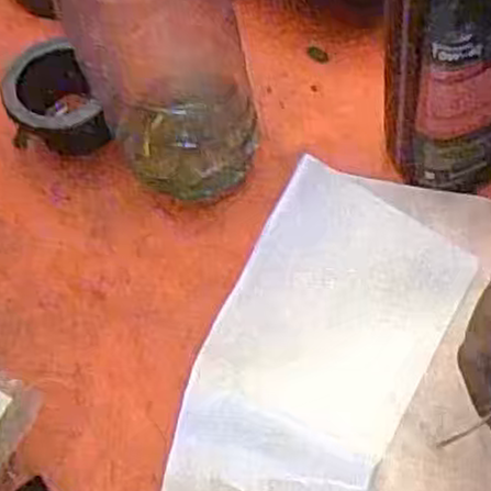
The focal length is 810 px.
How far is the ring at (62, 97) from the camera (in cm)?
49.7
